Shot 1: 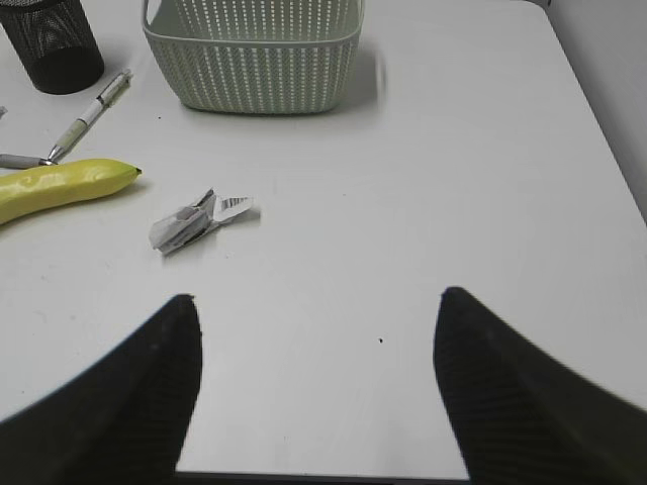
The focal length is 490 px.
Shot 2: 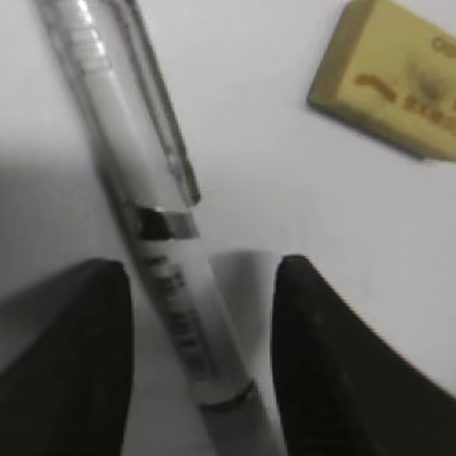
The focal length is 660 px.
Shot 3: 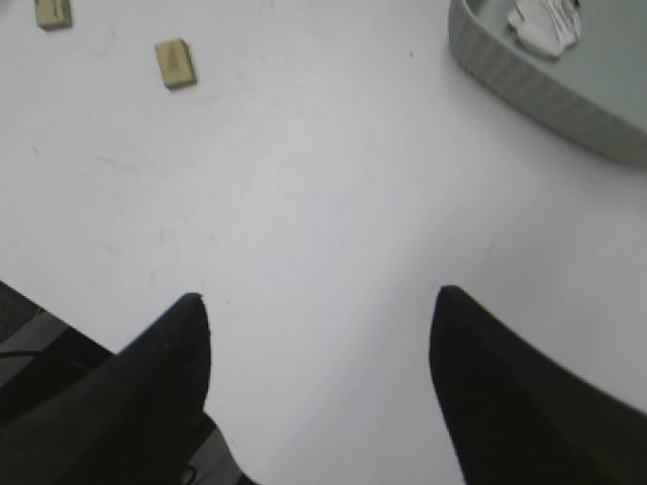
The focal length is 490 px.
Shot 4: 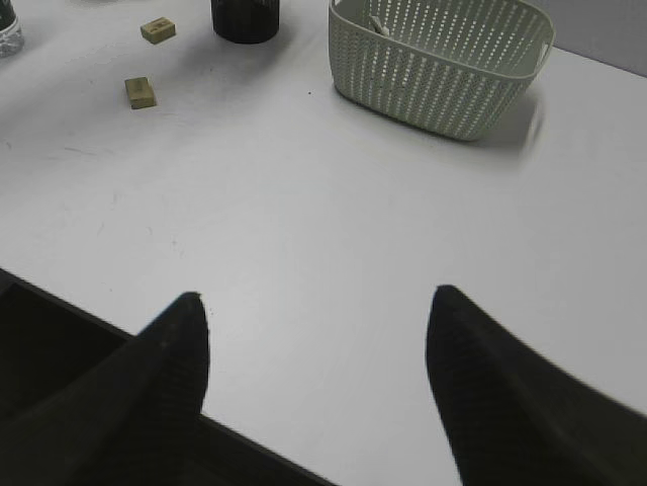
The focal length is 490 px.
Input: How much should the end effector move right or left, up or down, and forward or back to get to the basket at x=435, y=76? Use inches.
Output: right by 4.3 in, up by 0.4 in, forward by 14.0 in
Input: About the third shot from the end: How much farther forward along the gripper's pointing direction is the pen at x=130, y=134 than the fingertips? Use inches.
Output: 0.3 in
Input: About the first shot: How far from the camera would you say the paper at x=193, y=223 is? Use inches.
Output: 15.7 in
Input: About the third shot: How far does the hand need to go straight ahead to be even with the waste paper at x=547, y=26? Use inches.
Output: 10.2 in
